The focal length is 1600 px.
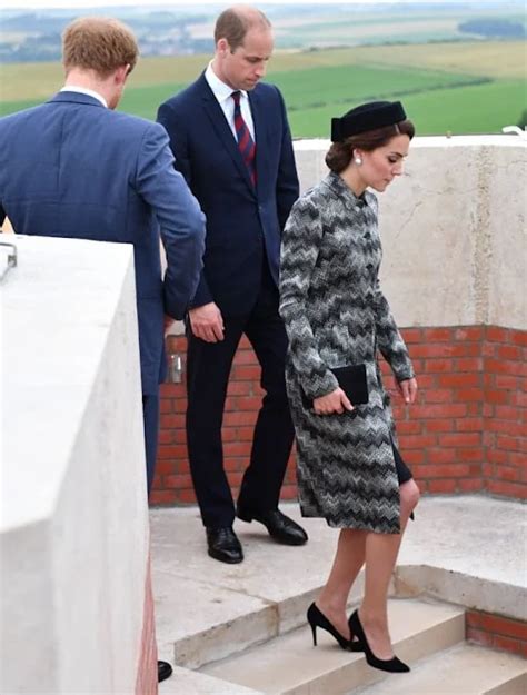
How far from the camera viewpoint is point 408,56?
46.3 ft

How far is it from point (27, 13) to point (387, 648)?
25.0 feet

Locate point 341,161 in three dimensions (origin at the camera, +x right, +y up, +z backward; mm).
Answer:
(223, 529, -4570)

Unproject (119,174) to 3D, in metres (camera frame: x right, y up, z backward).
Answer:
(-0.37, 0.44, -4.10)

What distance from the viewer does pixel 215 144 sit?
5195mm

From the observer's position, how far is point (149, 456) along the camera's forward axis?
14.5 ft

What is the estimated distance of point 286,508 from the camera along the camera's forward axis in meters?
6.18

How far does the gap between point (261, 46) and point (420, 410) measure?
1.81 metres

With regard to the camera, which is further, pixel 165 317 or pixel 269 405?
pixel 269 405

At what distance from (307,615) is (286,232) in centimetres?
124

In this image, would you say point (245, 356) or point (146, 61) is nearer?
point (245, 356)

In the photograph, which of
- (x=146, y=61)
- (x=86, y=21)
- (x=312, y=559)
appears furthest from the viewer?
(x=146, y=61)

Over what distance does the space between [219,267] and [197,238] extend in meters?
1.07

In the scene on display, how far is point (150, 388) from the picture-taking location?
4.29 meters

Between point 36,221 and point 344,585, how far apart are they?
1.50 metres

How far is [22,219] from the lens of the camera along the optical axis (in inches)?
166

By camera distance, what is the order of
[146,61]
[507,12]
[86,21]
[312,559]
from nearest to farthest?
[86,21], [312,559], [146,61], [507,12]

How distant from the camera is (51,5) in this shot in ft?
32.1

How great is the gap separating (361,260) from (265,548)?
141 cm

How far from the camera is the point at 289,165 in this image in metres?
5.44

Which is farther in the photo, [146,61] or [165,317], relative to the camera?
[146,61]

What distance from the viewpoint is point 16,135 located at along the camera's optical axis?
4.18 meters

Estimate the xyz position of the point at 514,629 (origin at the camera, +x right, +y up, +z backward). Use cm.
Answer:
(85, -96, -546)
